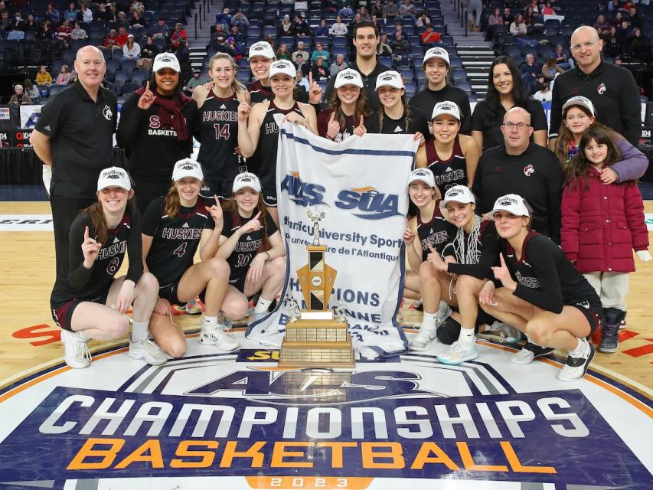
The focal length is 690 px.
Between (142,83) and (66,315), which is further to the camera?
(142,83)

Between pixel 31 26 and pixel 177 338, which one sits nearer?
pixel 177 338

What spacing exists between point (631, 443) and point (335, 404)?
1421mm

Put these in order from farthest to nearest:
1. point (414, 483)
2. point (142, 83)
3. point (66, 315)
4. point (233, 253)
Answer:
point (142, 83), point (233, 253), point (66, 315), point (414, 483)

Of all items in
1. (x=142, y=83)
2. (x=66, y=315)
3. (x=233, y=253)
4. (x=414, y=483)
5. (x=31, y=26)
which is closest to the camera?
(x=414, y=483)

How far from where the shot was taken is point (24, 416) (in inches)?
136

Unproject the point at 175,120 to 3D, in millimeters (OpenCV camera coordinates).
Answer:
(-1058, -873, 4849)

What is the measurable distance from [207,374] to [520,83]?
9.22ft

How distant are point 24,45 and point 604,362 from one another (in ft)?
54.2

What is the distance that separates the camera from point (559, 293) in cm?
384

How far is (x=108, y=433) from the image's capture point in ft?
10.6

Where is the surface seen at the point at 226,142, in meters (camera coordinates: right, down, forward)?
(-0.73, -0.76, 5.09)

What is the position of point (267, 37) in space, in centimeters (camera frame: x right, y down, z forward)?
(-138, -484, 1610)

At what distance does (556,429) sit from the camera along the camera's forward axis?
3.26 meters

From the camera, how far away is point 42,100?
14.3m

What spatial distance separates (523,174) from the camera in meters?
4.32

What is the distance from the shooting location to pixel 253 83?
213 inches

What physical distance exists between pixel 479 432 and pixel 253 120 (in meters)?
2.70

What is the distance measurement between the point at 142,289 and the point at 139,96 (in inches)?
56.4

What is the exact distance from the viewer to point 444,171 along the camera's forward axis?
4.64 meters

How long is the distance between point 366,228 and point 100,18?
16219 millimetres

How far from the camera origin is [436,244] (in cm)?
459

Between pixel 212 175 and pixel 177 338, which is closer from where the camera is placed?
pixel 177 338
